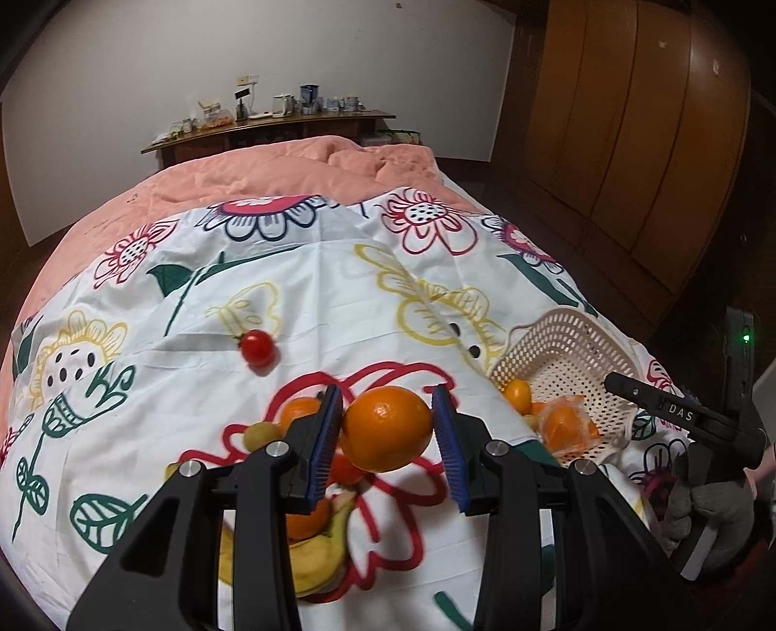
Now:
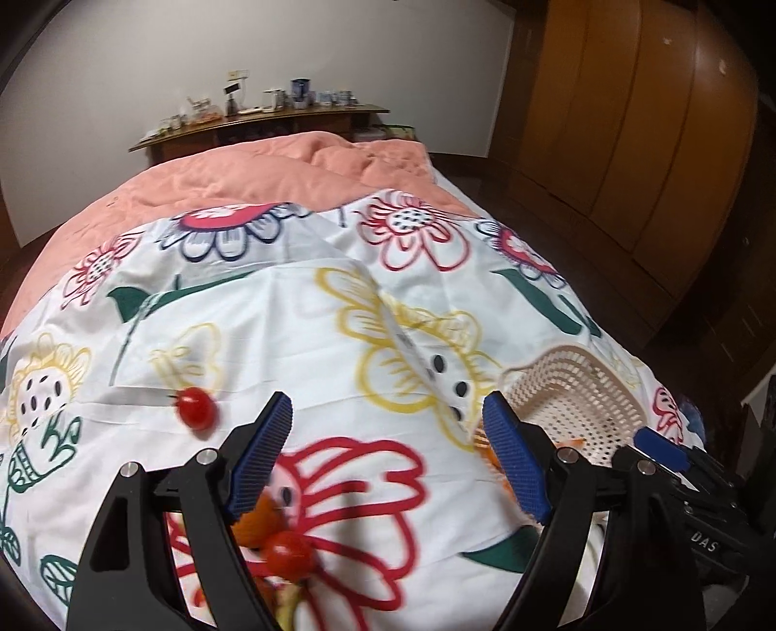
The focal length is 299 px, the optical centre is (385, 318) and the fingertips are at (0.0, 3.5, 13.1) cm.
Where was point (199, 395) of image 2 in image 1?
[262, 335]
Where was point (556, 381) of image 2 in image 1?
[556, 344]
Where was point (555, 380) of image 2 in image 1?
[555, 343]
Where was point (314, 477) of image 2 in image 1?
[366, 391]
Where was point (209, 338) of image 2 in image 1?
[267, 293]
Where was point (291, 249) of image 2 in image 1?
[326, 232]
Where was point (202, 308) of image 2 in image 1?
[254, 274]
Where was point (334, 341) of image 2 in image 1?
[376, 294]
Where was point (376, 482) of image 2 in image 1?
[417, 393]
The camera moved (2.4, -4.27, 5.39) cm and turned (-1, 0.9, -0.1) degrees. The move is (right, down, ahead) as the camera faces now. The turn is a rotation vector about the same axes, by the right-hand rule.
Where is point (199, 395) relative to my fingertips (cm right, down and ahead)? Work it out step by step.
Match in image 1: (262, 335)
Lens distortion: too large to triangulate
Estimated depth ~ 16.7 cm
Right of the camera ~ -12.4 cm
Down from the camera ~ 5.2 cm
From the fingertips = (right, down, depth) - fingertips = (-12.4, 5.2, 16.7) - (0.0, 3.5, 13.1) = (-12.4, 1.7, 3.6) cm
Between the fingers? no
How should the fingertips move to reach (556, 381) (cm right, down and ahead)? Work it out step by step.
Match in image 1: (556, 344)
Lens distortion: too large to triangulate
Estimated depth ~ 29.1 cm
Right of the camera ~ 19.3 cm
Down from the camera ~ 7.1 cm
From the fingertips = (right, down, depth) - fingertips = (19.3, 7.1, 29.1) - (0.0, 3.5, 13.1) = (19.3, 3.6, 16.0) cm
Between the fingers? no
